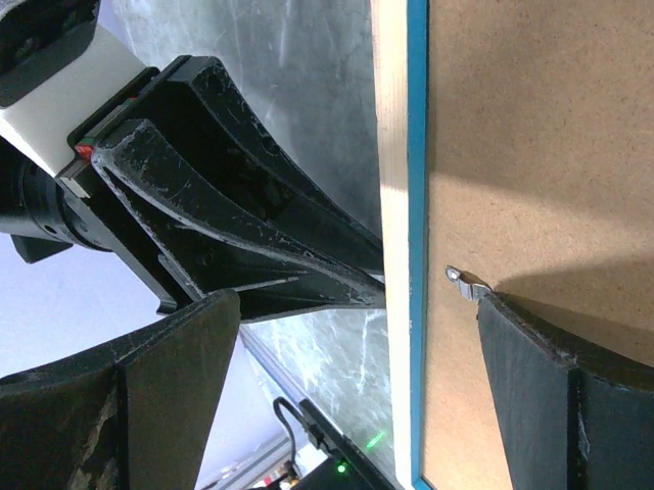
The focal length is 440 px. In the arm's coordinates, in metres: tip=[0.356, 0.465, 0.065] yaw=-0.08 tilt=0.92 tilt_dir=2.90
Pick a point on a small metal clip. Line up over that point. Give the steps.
Small metal clip: pixel (474, 288)
Going straight down, the gripper lands at: (434, 255)
Error right in the picture ≈ 0.020 m
Error up in the picture ≈ 0.000 m
Picture right, in the arm's axes = (cos(yaw), sin(yaw)) = (cos(-0.08), sin(-0.08)) = (0.997, -0.080)
Picture up, in the arm's axes = (-sin(yaw), cos(yaw)) = (0.080, 0.997)
Move = error right · picture right + error up · picture up = 0.020 · (0.997, -0.080) + 0.000 · (0.080, 0.997) = (0.020, -0.002) m
New position = tip + move = (0.356, 0.465) + (0.020, -0.002) = (0.376, 0.463) m
Length of the move = √(0.020² + (-0.002)²) = 0.02010 m
Lined up already (within 0.02 m)? 0.02010 ≥ 0.02, so no
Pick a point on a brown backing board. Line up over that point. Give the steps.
Brown backing board: pixel (615, 106)
Going straight down, the gripper lands at: (434, 255)
Error right in the picture ≈ 0.043 m
Error up in the picture ≈ 0.074 m
Picture right, in the arm's axes = (cos(yaw), sin(yaw)) = (cos(-0.08), sin(-0.08)) = (0.997, -0.080)
Picture up, in the arm's axes = (-sin(yaw), cos(yaw)) = (0.080, 0.997)
Move = error right · picture right + error up · picture up = 0.043 · (0.997, -0.080) + 0.074 · (0.080, 0.997) = (0.049, 0.070) m
New position = tip + move = (0.356, 0.465) + (0.049, 0.070) = (0.405, 0.535) m
Length of the move = √(0.049² + 0.070²) = 0.085 m
Lined up already (within 0.02 m)? 0.085 ≥ 0.02, so no
